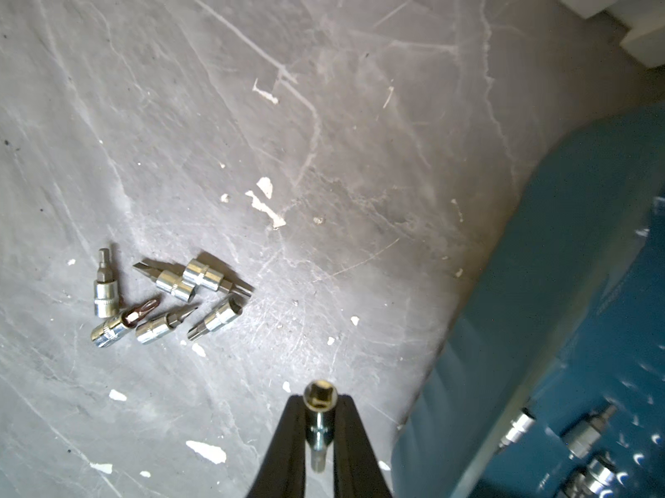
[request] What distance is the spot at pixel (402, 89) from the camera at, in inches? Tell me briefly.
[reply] The camera is 5 inches from the spot at pixel (402, 89).
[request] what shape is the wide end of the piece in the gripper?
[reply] round, like a short cylinder
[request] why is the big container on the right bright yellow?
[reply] It isn't yellow, the container on the right is blue-teal.
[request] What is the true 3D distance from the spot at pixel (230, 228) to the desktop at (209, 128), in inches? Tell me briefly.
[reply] approx 2 inches
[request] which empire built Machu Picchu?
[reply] The Inca Empire built Machu Picchu.
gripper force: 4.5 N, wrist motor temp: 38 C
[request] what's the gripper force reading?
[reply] The gripper force is 4.5 N.
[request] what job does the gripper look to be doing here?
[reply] moving small metal bits between surface and bin
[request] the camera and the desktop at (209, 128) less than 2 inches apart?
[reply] No.
